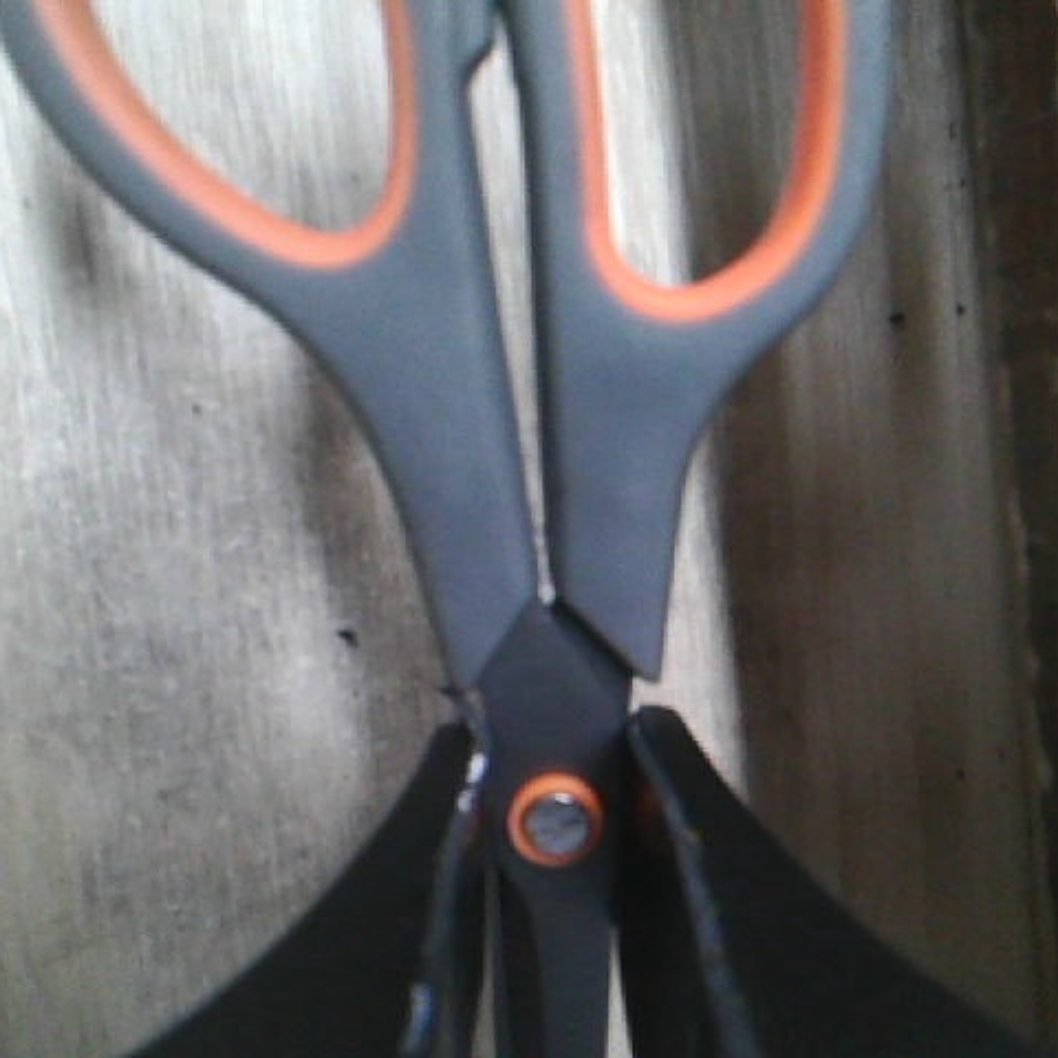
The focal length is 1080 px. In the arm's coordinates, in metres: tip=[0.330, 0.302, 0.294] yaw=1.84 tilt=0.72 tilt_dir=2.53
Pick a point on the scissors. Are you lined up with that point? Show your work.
Scissors: at (565, 821)
Where the gripper would land if lowered vertically: (353, 748)
Gap right in the picture ≈ -0.005 m (measured parallel to the ground, though from here the point appears right of the landing spot)
Gap up in the picture ≈ -0.001 m
Picture right, in the arm's axes = (cos(yaw), sin(yaw)) = (cos(1.84), sin(1.84)) = (-0.266, 0.964)
Picture up, in the arm's axes = (-sin(yaw), cos(yaw)) = (-0.964, -0.266)
Move = gap right · picture right + gap up · picture up = -0.005 · (-0.266, 0.964) + (-0.001) · (-0.964, -0.266) = (0.002, -0.005) m
New position = tip + move = (0.330, 0.302) + (0.002, -0.005) = (0.332, 0.297) m
Length of the move = √(0.002² + (-0.005)²) = 0.005 m
Lined up (within 0.02 m)? 0.005 < 0.02, so yes
